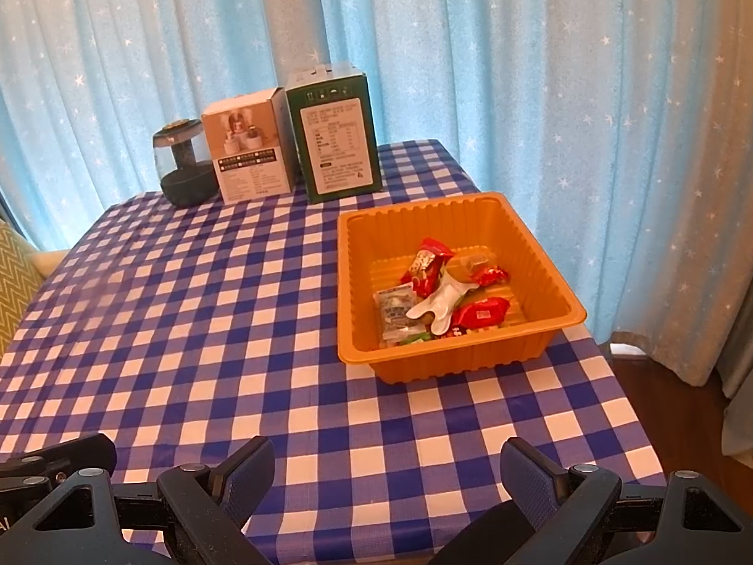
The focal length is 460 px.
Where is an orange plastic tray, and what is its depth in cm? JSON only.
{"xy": [376, 239], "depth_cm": 58.0}
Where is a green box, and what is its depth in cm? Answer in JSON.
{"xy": [328, 100], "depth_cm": 64.3}
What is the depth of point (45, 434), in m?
0.424
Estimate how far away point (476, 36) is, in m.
0.839
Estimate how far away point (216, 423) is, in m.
0.420
